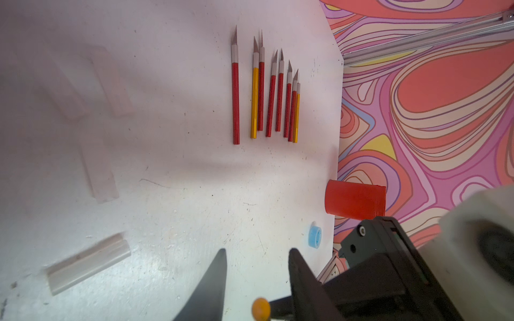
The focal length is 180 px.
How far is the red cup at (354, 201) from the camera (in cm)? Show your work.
Physical span ≈ 9.7 cm
Opposite edges: (353, 218), (357, 183)
Apparent span = √((357 - 353)² + (218 - 183)²) = 35 px
Depth = focal length · physical span / apparent span = 180 · 9.7 / 35 = 49.9 cm
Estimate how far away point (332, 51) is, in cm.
57.2
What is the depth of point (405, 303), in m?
0.102
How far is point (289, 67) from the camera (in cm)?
34.0
